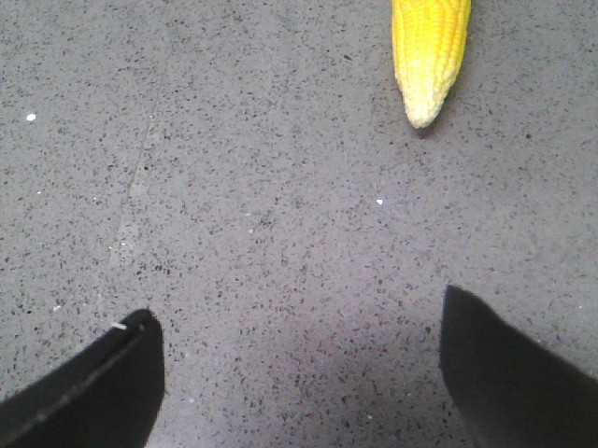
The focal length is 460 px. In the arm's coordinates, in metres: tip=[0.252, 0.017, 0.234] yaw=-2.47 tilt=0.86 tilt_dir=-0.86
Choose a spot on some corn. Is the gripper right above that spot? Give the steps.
Corn: at (428, 27)
Going straight down, the gripper lands at: (320, 399)
Error right in the picture ≈ 0.073 m
Error up in the picture ≈ 0.200 m
Picture right, in the arm's axes = (cos(yaw), sin(yaw)) = (cos(-2.47), sin(-2.47)) = (-0.783, -0.622)
Picture up, in the arm's axes = (-sin(yaw), cos(yaw)) = (0.622, -0.783)
Move = error right × picture right + error up × picture up = 0.073 × (-0.783, -0.622) + 0.200 × (0.622, -0.783) = (0.067, -0.202) m
Goal = tip + move = (0.252, 0.017) + (0.067, -0.202) = (0.319, -0.185) m
Distance to move = √(0.067² + (-0.202)²) = 0.213 m
Lined up (within 0.02 m)? 0.213 ≥ 0.02, so no
